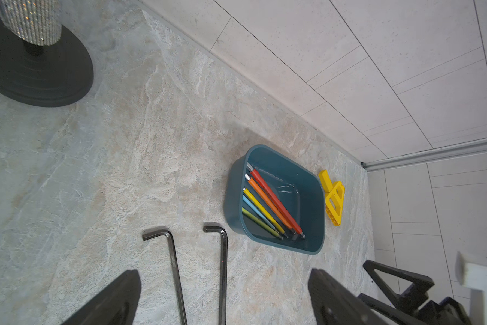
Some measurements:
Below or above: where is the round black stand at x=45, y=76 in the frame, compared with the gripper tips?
The round black stand at x=45, y=76 appears above the gripper tips in the frame.
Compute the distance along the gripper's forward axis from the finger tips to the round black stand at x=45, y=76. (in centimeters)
17.8 cm ahead.
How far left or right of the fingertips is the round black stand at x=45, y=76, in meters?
0.213 m to the left.
